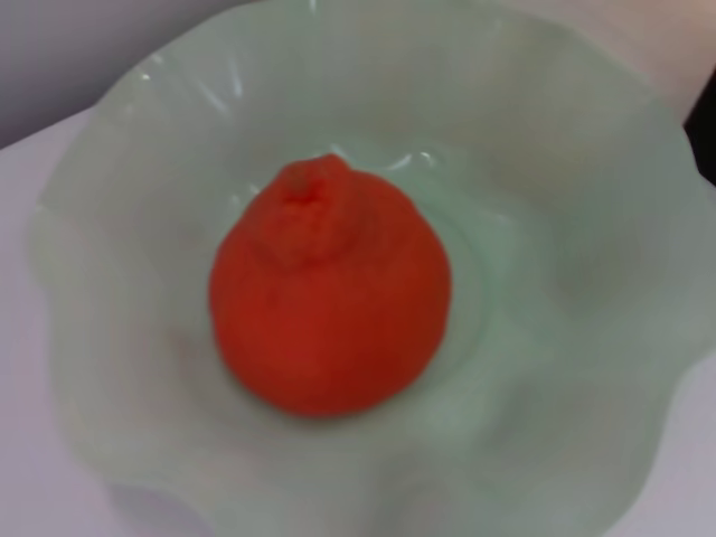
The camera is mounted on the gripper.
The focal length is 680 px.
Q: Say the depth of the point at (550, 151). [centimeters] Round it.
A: 25 cm
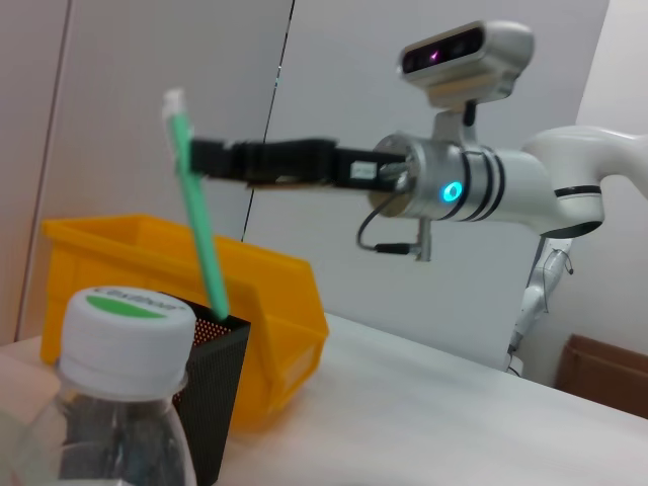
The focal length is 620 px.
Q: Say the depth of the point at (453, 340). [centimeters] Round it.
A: 84 cm
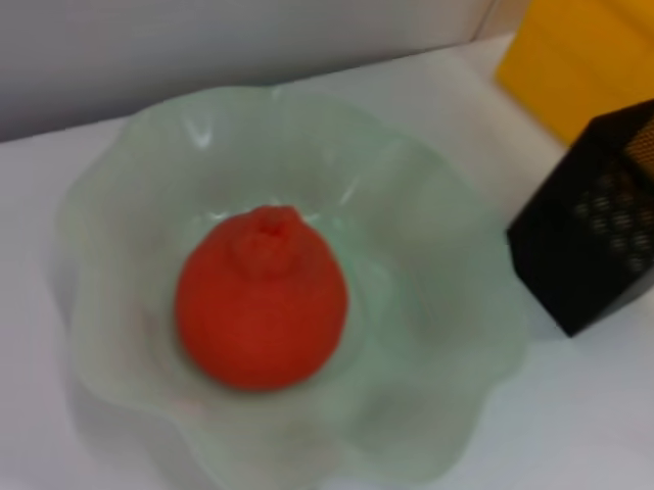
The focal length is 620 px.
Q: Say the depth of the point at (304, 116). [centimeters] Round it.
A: 34 cm
